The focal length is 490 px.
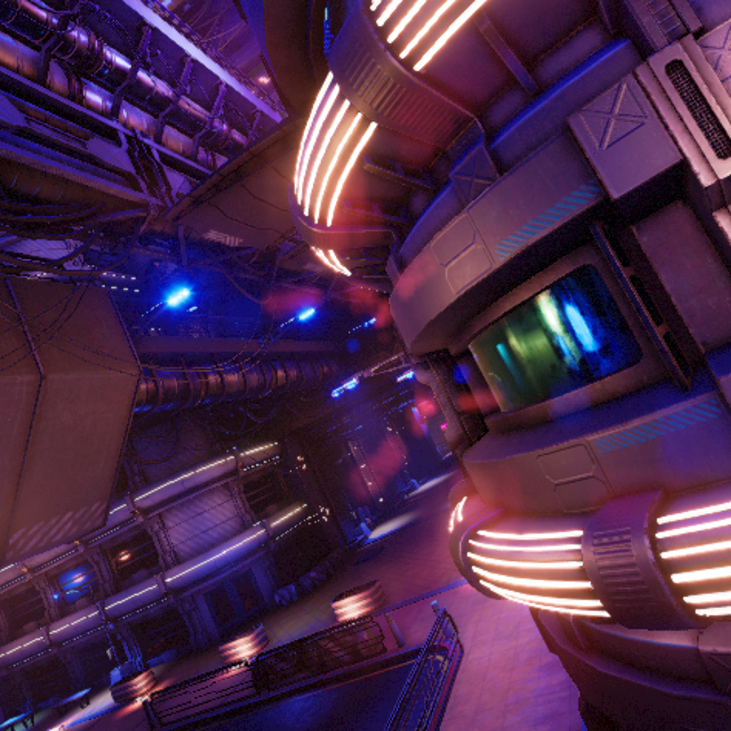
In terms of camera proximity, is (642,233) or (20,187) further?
(20,187)

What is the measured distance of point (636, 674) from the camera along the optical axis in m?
4.66

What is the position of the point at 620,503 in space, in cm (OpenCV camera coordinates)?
(209, 112, 389)

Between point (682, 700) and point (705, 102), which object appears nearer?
point (705, 102)

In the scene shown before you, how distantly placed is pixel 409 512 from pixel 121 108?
31866 millimetres

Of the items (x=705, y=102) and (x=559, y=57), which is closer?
(x=705, y=102)

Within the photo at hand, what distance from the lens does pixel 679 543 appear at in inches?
127

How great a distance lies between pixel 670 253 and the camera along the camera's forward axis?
12.7ft

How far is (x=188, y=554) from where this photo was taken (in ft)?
93.5

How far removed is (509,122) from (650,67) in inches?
47.9

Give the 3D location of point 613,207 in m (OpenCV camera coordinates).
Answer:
(2.04, -1.30, 3.88)

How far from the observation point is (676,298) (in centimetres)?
388

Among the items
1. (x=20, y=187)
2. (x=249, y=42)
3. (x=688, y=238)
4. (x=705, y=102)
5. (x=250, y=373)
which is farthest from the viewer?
(x=249, y=42)

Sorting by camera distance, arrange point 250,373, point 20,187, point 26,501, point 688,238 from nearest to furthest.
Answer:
1. point 688,238
2. point 20,187
3. point 26,501
4. point 250,373

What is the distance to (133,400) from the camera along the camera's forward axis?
1489 centimetres

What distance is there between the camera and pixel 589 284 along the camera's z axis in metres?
4.61

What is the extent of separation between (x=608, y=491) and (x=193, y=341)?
18404 mm

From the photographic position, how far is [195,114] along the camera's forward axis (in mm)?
15833

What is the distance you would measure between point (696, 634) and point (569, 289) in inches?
129

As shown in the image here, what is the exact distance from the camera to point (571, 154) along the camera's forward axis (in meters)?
3.82

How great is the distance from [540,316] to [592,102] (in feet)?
6.84

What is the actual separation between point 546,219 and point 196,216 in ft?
32.1

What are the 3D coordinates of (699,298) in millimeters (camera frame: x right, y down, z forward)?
(2711, -546, 3799)
